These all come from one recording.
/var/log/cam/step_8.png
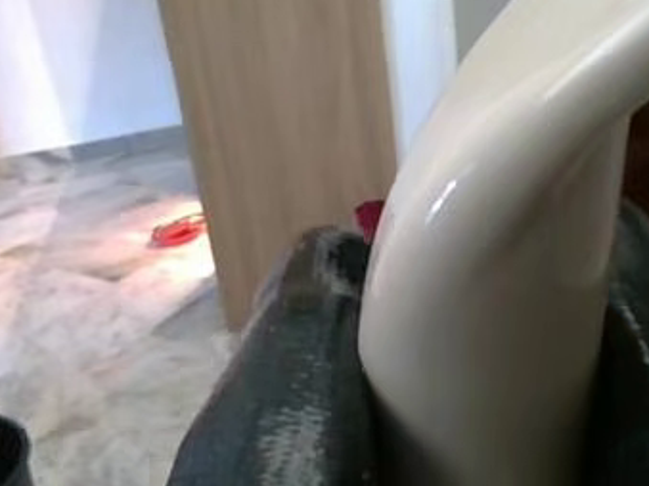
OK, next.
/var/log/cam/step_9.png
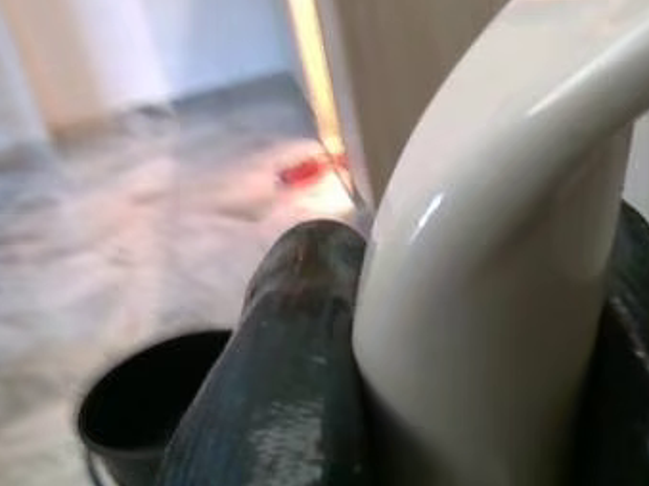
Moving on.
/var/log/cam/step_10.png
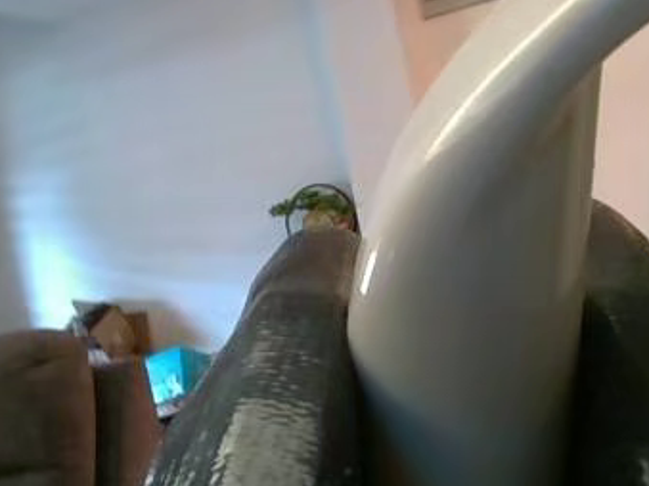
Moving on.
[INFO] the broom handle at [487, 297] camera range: 59 mm
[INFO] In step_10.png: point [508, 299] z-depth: 59 mm
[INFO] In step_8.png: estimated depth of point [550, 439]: 62 mm
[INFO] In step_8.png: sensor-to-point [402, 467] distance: 67 mm
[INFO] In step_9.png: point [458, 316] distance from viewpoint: 57 mm
